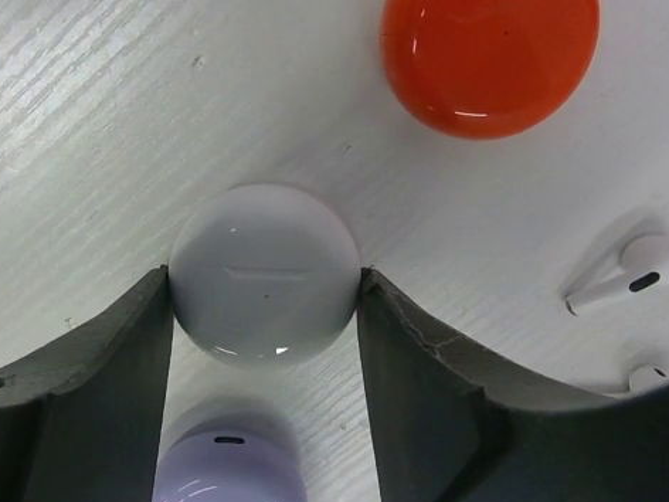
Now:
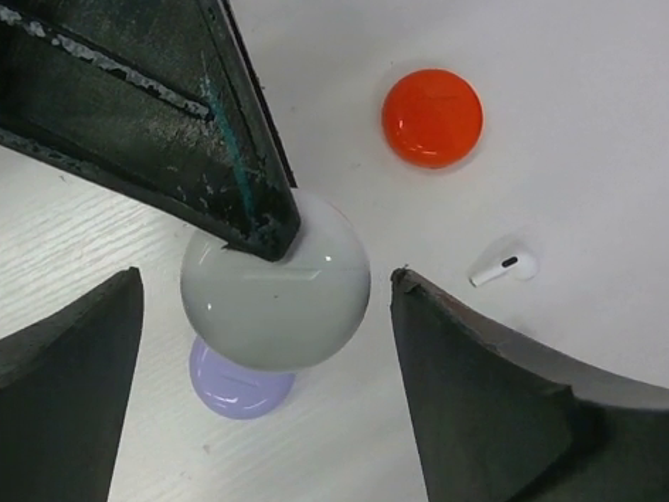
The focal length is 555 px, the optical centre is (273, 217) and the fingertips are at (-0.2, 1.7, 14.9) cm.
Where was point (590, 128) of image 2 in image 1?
out of view
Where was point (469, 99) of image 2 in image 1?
out of view
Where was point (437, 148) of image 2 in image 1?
[494, 105]
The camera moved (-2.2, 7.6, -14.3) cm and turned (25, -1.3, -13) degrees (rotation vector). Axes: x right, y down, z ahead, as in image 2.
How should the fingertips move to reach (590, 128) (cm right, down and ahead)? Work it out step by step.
In image 1: out of view, so can't triangulate
Depth by eye: about 28.3 cm
Right of the camera = (x - centre x) * depth / focal length = (590 - 273) * 28.3 / 555 = 16.2 cm
Down from the camera = (y - centre y) * depth / focal length = (128 - 217) * 28.3 / 555 = -4.5 cm
From the fingertips = (right, down, depth) - fingertips = (16.2, -4.5, 28.3) - (-0.2, 1.7, 14.9) = (16.4, -6.2, 13.4) cm
If I closed now, would that point be between the fingertips? no
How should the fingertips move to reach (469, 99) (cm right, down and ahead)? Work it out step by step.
In image 1: out of view, so can't triangulate
Depth by eye: about 26.5 cm
Right of the camera = (x - centre x) * depth / focal length = (469 - 273) * 26.5 / 555 = 9.4 cm
Down from the camera = (y - centre y) * depth / focal length = (99 - 217) * 26.5 / 555 = -5.6 cm
From the fingertips = (right, down, depth) - fingertips = (9.4, -5.6, 26.5) - (-0.2, 1.7, 14.9) = (9.6, -7.3, 11.6) cm
If I closed now, would that point be between the fingertips? no
